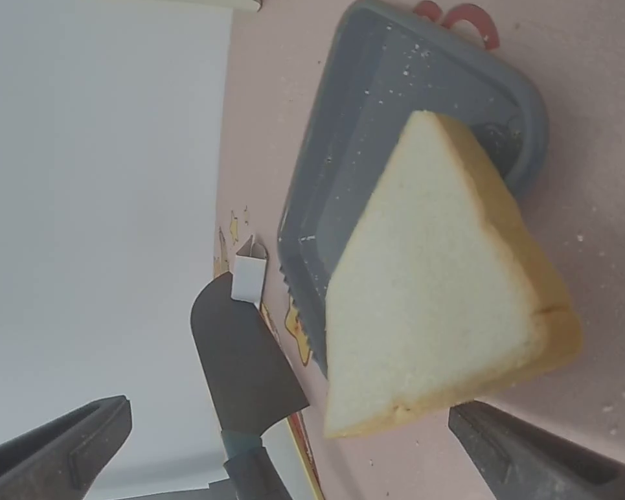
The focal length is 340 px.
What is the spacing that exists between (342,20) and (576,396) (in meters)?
0.16

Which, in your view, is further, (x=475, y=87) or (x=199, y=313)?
(x=199, y=313)

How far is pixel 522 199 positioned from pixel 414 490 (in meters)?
0.13

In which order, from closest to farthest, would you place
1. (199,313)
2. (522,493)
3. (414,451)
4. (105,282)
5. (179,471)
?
(522,493)
(414,451)
(199,313)
(105,282)
(179,471)

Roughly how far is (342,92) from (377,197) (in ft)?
0.22

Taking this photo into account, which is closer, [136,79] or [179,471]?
[136,79]

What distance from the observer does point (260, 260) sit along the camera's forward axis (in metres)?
0.28

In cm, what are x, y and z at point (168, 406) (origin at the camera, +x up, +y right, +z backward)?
(-41.4, -37.3, -79.4)

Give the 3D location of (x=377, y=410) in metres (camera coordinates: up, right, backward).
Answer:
(-0.048, 0.020, -0.094)

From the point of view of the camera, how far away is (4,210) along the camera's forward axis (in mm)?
359

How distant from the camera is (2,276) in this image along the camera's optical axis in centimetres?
41.1

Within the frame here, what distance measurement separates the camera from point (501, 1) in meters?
0.08

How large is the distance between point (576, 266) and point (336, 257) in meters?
0.12

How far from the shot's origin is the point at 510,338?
55mm

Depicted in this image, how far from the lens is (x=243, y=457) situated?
187 millimetres

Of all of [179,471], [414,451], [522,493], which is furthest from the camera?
[179,471]

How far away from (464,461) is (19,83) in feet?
1.67

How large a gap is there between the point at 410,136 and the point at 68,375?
804mm

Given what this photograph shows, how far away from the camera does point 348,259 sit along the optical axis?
13.5 centimetres

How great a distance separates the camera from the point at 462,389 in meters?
0.06

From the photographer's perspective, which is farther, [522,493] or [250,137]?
[250,137]

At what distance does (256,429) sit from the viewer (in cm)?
20.7

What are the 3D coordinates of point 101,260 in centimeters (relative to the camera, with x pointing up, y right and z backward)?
(-1.7, -33.0, -47.1)
